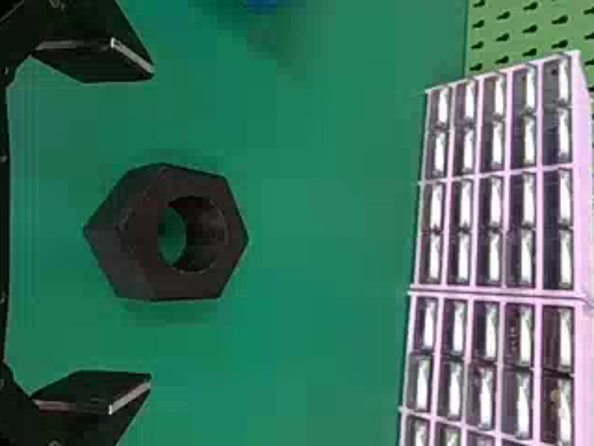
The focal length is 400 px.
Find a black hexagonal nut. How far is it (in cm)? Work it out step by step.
Position in the image: (156, 188)
Opposite edges: (166, 164), (166, 300)
Span in the image = 300 - 164 = 136 px
Actual span ≈ 8.3 cm
Distance = focal length × actual span / span in the image = 400 × 8.3 / 136 = 24.4 cm
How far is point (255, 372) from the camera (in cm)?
35.8
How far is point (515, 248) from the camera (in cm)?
51.5
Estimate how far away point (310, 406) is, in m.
0.414
